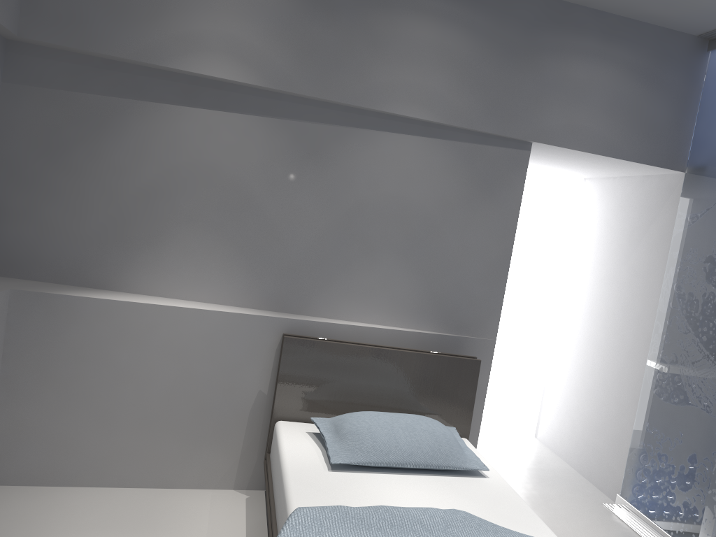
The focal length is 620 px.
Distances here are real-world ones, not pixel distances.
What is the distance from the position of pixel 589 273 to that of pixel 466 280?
1430 mm

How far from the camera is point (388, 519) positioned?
2.03 m

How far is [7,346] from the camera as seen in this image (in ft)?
8.98

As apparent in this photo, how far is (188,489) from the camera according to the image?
10.0 ft

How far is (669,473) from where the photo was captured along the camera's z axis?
331cm

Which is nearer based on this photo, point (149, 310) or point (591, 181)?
point (149, 310)

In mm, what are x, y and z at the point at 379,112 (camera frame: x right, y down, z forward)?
(110, -804, 3191)

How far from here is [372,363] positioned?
122 inches

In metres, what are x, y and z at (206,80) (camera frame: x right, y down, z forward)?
(-0.74, -0.92, 3.03)

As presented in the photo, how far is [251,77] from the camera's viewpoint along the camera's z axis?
2.99 metres

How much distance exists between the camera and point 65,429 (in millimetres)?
2852

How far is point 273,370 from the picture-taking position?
3.10 metres

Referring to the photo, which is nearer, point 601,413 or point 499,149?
point 499,149

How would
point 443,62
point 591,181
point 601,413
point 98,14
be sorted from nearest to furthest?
point 98,14, point 443,62, point 601,413, point 591,181

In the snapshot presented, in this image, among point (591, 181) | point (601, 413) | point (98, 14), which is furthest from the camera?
point (591, 181)

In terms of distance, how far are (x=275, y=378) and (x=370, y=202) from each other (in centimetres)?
103

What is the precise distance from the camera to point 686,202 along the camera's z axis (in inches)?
137

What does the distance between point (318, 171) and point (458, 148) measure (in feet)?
2.49

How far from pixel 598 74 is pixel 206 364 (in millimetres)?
2570

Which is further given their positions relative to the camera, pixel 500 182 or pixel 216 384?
pixel 500 182

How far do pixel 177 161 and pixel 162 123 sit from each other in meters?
0.19

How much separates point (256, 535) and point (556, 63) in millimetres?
2783

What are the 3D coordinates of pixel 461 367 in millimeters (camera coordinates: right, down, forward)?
(535, 510, 3197)
